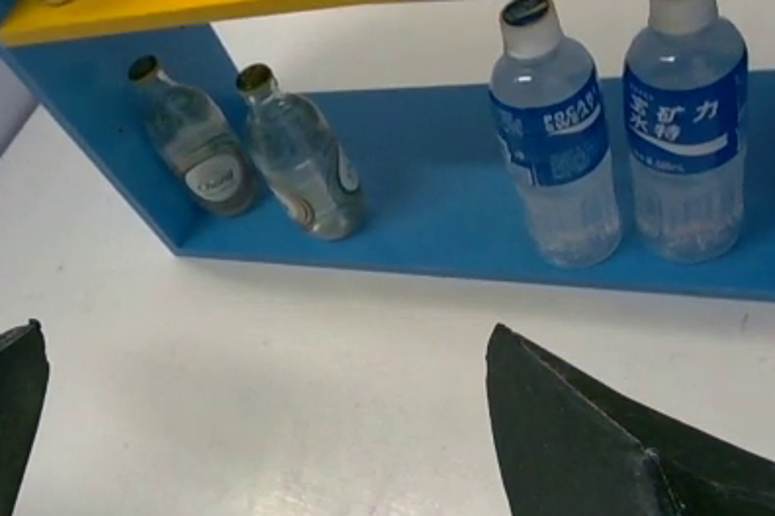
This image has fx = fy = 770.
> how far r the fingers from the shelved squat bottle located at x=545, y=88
326 mm
